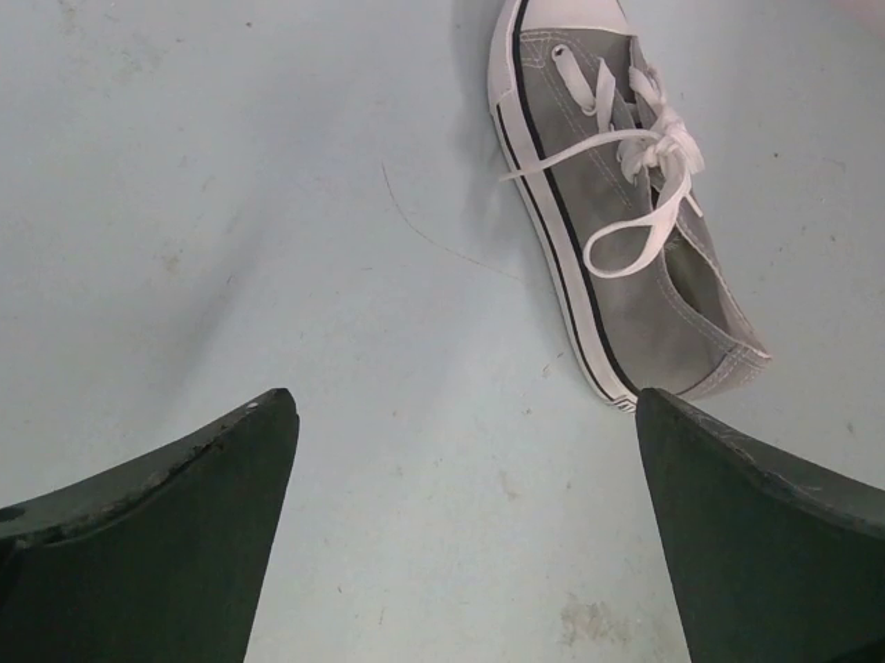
Operator: I need to center on the shoe. Shift left or right?
1: right
2: left
Robot: 1
Operator: What's the remaining forward stroke to the shoe?
1: 164 mm
2: 342 mm
Robot: 1
